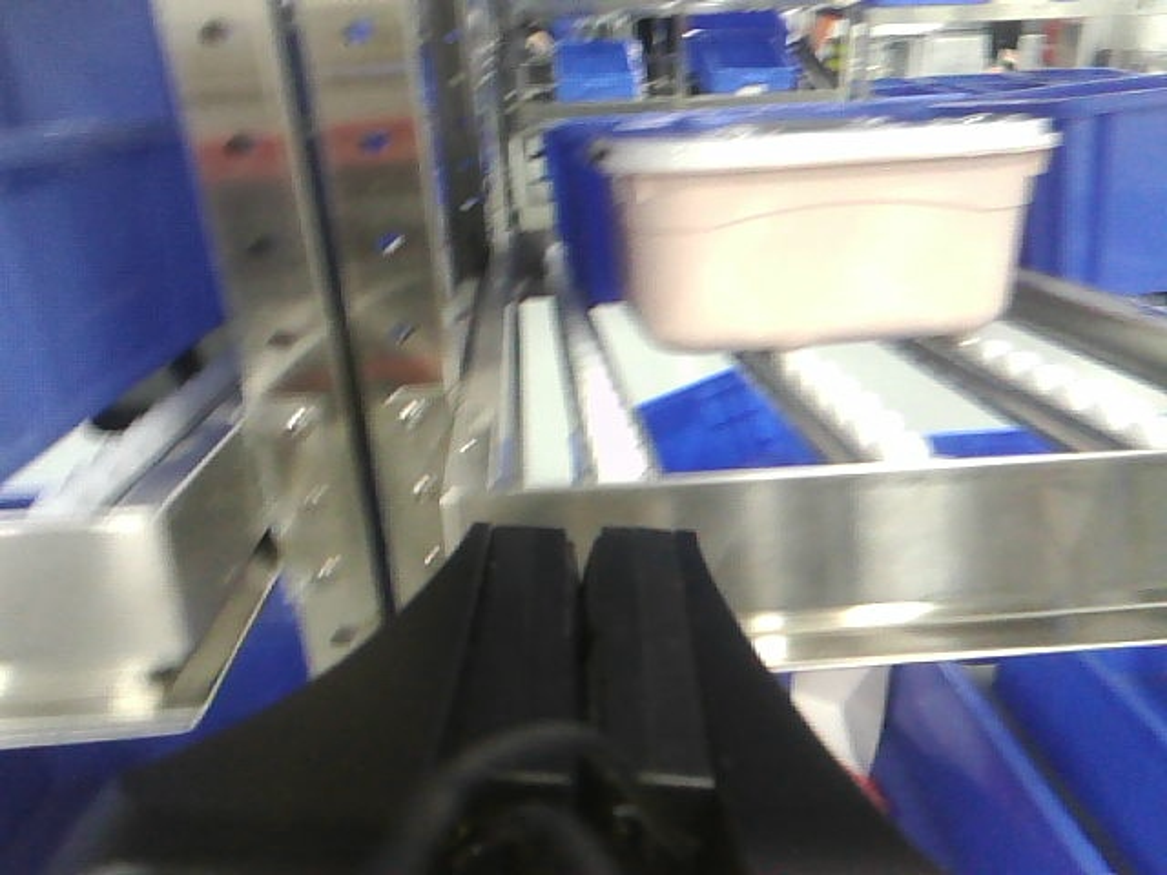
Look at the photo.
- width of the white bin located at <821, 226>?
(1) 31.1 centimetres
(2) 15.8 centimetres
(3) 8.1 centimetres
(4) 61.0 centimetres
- (2)
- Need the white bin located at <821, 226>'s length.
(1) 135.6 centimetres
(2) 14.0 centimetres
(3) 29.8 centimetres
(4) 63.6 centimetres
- (3)
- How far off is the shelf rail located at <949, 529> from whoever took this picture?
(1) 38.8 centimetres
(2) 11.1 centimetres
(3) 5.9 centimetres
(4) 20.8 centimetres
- (1)
